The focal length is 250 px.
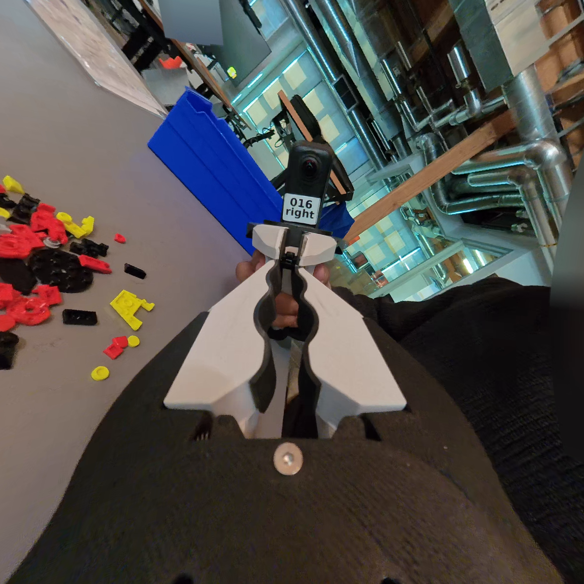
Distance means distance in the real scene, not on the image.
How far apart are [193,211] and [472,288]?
440mm

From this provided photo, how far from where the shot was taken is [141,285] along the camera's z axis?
20.8cm

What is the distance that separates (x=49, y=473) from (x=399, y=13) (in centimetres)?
537.2

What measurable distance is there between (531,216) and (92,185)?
325.5cm

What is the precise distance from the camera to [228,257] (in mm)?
397

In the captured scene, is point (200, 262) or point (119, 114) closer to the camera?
point (200, 262)

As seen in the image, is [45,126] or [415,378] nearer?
[415,378]

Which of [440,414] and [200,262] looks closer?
[440,414]

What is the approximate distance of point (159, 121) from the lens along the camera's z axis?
48.8cm

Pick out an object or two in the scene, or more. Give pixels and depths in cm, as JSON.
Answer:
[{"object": "grey table", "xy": [95, 151], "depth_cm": 26.0}]

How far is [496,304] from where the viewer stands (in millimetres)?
301

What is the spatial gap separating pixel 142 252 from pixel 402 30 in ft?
17.05

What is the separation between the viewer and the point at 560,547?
14.6 cm

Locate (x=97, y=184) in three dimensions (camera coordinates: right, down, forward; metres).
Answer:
(-0.186, -0.103, 0.234)

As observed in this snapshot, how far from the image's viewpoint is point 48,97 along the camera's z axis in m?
0.24

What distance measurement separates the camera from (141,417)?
0.200 feet

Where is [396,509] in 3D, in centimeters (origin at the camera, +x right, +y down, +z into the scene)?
(1.9, 3.9, 4.4)

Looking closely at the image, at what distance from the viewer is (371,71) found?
13.972ft
